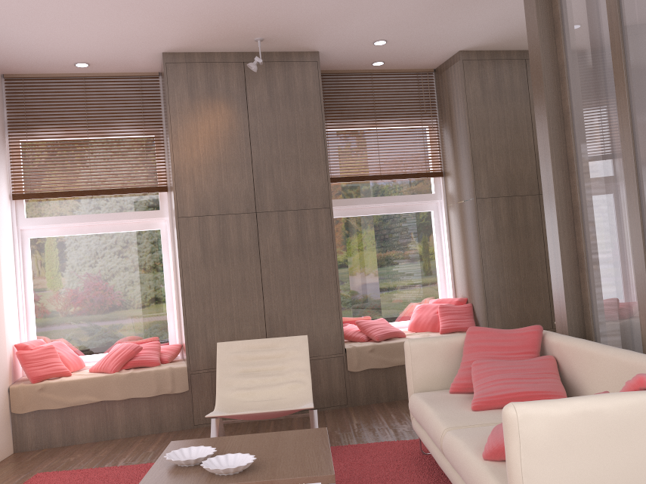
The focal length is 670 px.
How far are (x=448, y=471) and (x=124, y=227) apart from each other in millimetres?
4130

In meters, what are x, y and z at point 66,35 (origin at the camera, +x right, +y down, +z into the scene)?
(-2.00, -1.61, 5.19)

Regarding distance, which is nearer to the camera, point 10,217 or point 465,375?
point 465,375

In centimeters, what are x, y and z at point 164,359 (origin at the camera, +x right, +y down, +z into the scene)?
(-140, 103, 587)

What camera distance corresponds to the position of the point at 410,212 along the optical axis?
23.1 feet

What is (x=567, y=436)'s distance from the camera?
2.17 metres

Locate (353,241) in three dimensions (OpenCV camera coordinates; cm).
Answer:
(32, -1, 687)

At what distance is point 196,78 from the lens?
19.2ft

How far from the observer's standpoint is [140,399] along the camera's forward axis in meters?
5.55

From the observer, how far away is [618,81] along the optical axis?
349 cm

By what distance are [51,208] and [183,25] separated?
2160 mm

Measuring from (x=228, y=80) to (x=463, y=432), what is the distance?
12.8 ft

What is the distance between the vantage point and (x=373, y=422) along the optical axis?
5.34 meters

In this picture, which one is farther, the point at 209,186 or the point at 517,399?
the point at 209,186

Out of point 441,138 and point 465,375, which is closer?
point 465,375

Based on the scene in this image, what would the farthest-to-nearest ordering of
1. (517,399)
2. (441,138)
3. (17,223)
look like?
(441,138) → (17,223) → (517,399)

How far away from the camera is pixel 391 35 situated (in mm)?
5906

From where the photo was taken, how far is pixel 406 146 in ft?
23.0

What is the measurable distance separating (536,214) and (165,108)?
3683 millimetres

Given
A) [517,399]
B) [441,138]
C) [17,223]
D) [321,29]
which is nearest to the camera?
[517,399]

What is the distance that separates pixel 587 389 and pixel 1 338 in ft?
14.0

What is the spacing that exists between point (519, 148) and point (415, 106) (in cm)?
115

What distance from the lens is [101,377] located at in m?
5.47
